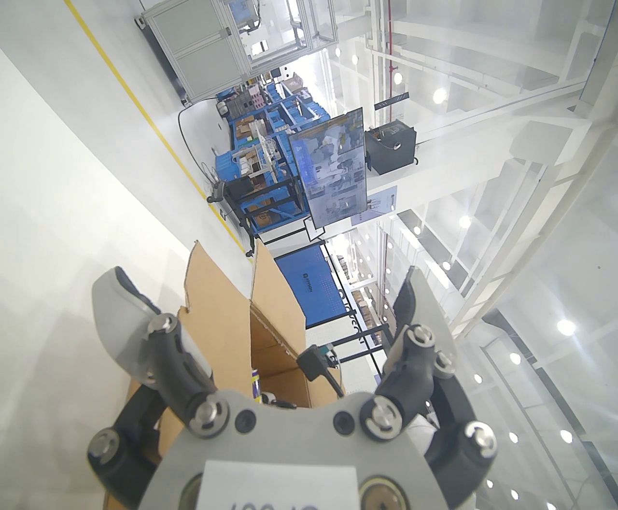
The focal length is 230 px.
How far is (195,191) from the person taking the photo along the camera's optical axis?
2252 mm

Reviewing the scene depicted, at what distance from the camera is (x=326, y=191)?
319.1cm

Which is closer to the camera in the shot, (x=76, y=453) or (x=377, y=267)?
(x=76, y=453)

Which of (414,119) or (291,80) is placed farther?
(291,80)

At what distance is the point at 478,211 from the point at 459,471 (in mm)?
5721

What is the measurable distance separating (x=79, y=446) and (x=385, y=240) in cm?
609.4

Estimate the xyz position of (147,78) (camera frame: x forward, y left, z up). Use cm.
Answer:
(202.0, 137.2, 167.7)

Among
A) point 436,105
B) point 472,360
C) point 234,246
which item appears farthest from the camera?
point 472,360

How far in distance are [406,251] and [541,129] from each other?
3151 millimetres

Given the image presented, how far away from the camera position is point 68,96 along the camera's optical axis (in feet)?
3.553

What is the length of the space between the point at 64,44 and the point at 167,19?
1.618 m

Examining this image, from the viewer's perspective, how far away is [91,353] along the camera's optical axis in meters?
0.222

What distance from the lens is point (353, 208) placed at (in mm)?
3465

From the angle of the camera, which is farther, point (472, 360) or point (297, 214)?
point (472, 360)

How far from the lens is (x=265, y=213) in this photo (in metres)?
3.388

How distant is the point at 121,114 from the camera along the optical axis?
1495 mm

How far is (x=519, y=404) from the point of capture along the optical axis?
4467 millimetres

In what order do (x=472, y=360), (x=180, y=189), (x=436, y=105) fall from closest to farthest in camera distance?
(x=180, y=189) < (x=436, y=105) < (x=472, y=360)

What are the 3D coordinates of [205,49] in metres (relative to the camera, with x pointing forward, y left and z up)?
(2.439, 1.003, 2.346)

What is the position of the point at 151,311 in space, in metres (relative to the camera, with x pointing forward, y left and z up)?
(0.086, 0.054, -0.020)

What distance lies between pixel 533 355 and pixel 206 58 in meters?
7.130

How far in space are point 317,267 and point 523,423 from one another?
17.821ft

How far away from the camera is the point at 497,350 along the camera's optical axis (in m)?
4.901
